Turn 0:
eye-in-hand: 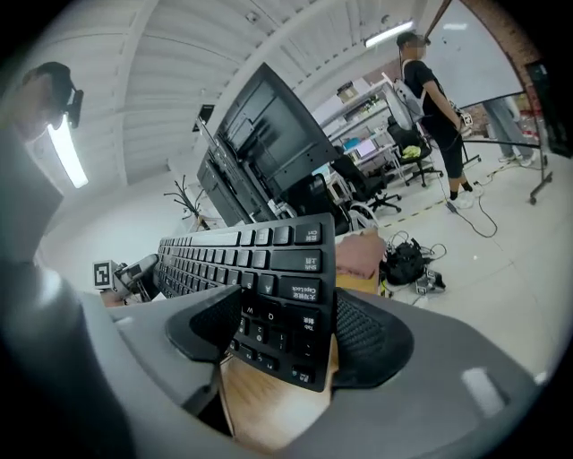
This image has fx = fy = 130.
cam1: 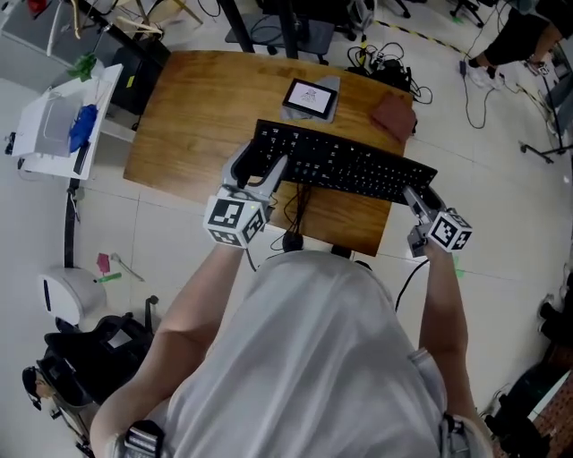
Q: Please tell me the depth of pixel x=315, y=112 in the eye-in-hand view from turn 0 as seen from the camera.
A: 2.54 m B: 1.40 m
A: A: 2.54 m
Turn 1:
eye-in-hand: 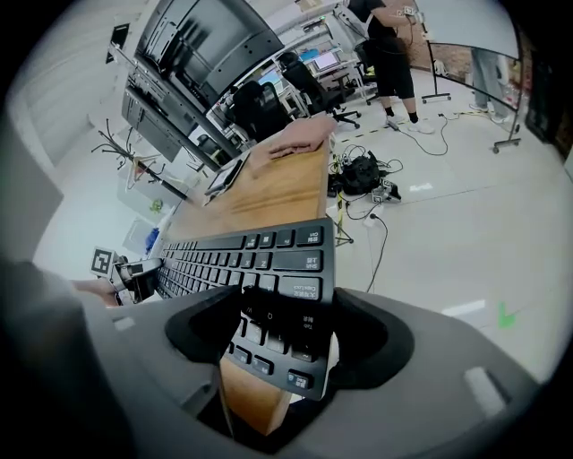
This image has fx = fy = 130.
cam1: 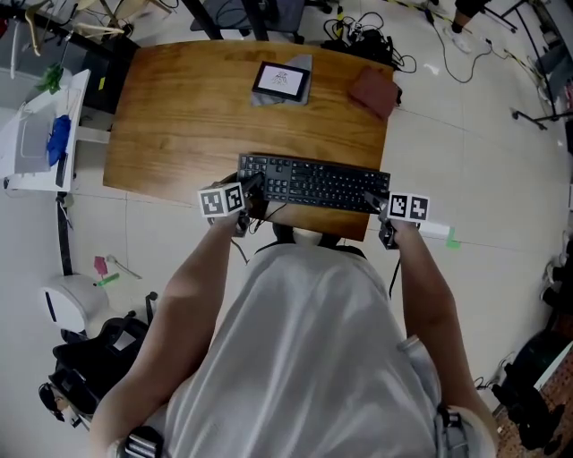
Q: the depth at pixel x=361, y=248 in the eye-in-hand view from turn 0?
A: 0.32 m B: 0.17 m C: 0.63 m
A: A: 0.32 m
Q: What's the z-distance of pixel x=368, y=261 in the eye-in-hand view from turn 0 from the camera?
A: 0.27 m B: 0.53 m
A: A: 0.27 m
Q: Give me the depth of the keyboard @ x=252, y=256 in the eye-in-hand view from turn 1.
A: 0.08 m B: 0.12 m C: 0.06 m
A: B: 0.12 m
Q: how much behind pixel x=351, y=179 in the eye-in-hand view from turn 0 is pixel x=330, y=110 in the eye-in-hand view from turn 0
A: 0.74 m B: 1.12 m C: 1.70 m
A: A: 0.74 m
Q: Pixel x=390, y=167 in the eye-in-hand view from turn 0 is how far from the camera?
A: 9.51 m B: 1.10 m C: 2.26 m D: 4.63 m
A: C: 2.26 m
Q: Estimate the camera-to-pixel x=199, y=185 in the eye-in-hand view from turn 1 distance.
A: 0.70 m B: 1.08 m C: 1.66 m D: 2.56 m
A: A: 0.70 m
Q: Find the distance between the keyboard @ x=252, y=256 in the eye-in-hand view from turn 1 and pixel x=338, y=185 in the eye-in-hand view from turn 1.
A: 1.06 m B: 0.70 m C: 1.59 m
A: A: 1.06 m
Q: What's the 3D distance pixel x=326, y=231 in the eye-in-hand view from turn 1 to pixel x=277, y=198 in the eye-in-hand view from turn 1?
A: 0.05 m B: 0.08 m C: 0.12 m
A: C: 0.12 m
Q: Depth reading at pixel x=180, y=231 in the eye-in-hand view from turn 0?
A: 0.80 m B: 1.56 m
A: B: 1.56 m
